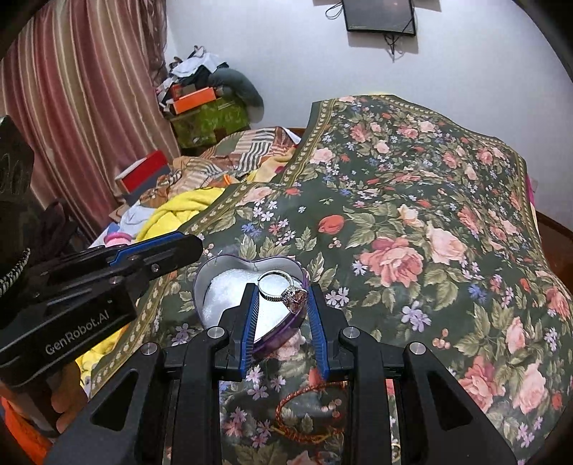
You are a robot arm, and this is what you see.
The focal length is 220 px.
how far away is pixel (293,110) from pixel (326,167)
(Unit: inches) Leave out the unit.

47.6

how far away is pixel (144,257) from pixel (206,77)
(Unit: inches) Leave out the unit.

59.6

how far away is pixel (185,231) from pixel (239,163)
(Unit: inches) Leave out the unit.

25.8

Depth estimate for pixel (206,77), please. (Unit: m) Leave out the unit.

1.113

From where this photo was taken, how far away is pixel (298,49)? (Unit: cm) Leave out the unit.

102.9

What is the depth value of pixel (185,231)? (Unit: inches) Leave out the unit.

11.7

